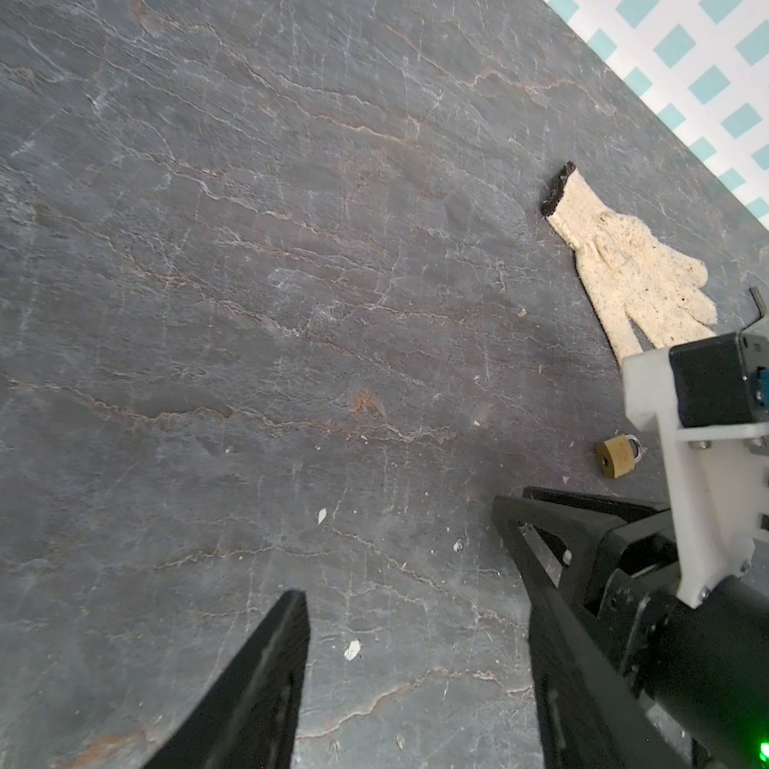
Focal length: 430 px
Turned upside down, would this picture show the cream work glove located at column 640, row 279 on the gripper's right?
Answer:
no
If a horizontal line sweeps down the photo from its top edge, which would it touch first, the cream work glove located at column 640, row 279 or the small brass padlock located at column 619, row 452?
Answer:
the cream work glove
In a right-to-left scan of the image, is the cream work glove located at column 640, row 279 met before or after the midpoint?
Answer:
before
If I add a logo on one half, which half makes it overlap the small brass padlock located at column 619, row 452, right or left?
Answer:
right
